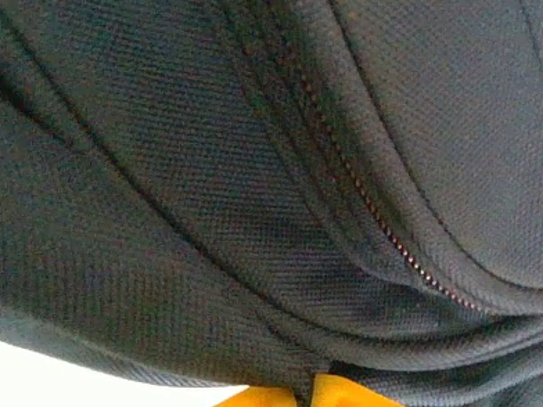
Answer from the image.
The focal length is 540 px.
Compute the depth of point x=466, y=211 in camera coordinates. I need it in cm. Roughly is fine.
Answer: ~9 cm
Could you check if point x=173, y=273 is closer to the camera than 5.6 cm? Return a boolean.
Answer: False
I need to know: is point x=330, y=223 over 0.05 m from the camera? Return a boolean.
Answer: True
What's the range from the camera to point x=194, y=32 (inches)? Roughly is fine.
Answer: ~3 in
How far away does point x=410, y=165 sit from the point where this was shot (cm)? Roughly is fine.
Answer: ~8 cm
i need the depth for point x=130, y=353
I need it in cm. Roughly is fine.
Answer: ~8 cm
